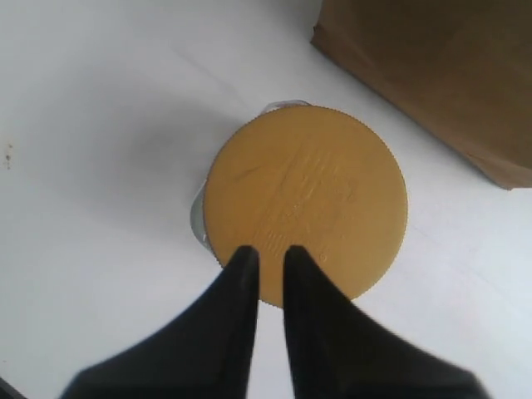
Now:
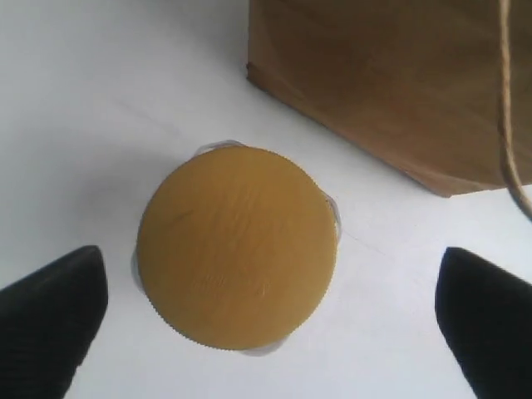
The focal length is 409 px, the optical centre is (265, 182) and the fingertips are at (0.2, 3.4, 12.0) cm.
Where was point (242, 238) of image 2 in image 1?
[309, 200]
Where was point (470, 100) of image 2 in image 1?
out of view
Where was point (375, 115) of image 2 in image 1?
[450, 91]
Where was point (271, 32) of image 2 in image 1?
out of view
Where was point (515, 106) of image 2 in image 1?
out of view
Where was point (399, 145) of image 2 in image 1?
[470, 127]
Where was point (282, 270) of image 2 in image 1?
[346, 238]
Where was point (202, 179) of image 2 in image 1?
[273, 136]
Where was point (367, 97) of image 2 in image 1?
[446, 71]
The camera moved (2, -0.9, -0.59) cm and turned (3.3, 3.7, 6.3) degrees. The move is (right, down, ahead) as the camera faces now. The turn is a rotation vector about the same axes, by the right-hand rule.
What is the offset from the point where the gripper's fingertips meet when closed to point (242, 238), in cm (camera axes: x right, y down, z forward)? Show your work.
In image 1: (309, 200)
Lens distortion: small
Corrected for the turn = (309, 200) rotated by (-3.3, -3.7, -6.3) degrees = (286, 220)
Parallax in x = 286 − 242 = 44 px
Pixels from centre = 286 − 265 = 21 px
Depth = (focal length × move right − pixels from centre × move ahead) / parallax = (409 × 2 − 21 × (-0.59)) / 44 = (818 − (-12.39)) / 44 = 830.39 / 44 = 18.9 cm
Right of the camera = (x − centre x) × depth / focal length = (242 − 265) × 18.9 / 409 = -1.1 cm
Down from the camera = (y − centre y) × depth / focal length = (238 − 182) × 18.9 / 409 = 2.6 cm
Offset = (right, down, depth) − fingertips = (-1.1, 2.6, 18.9) − (0.2, 3.4, 12.0) = (-1.3, -0.8, 6.9) cm
Between the fingers? no
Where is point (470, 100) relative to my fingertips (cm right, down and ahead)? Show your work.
In image 1: out of view, so can't triangulate
Depth ≈ 20.6 cm
Right of the camera = (x − centre x) × depth / focal length = (470 − 265) × 20.6 / 409 = 10.3 cm
Down from the camera = (y − centre y) × depth / focal length = (100 − 182) × 20.6 / 409 = -4.1 cm
Offset = (right, down, depth) − fingertips = (10.3, -4.1, 20.6) − (0.2, 3.4, 12.0) = (10.1, -7.5, 8.6) cm
Between the fingers? no
